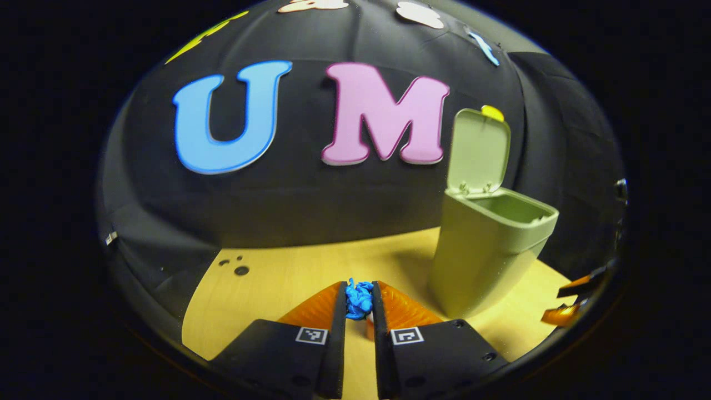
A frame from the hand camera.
Operator: Range to the blue crumpled paper at [360, 303]? In centimeters, please. No need to be exact. Leave out the unit.
Robot: 10
Operator: Camera distance of the wooden desktop at [278, 278]? In centimeters, please. No need to be exact. Leave out the unit.
Robot: 43
Operator: Do you think the green bin at [489, 250] or point [301, 140] is closer to the camera?
Robot: green bin at [489, 250]
Operator: distance the green bin at [489, 250] and the blue crumpled paper at [360, 303]
In centimeters, please. No need to be exact. Leave out the unit.
Robot: 21
Operator: Nearer to camera: point [415, 94], or point [301, 84]?
Robot: point [301, 84]
Operator: Next: point [369, 246] or point [296, 185], which is closer to the camera?
Robot: point [296, 185]
Operator: How far away does point [396, 119] sit from the point where this was shot? In centimeters, please. No need to be exact. Leave out the unit.
Robot: 39
Operator: What distance is point [371, 306] from the camera at? In centimeters, please. No need to be exact. Leave out the unit.
Robot: 10
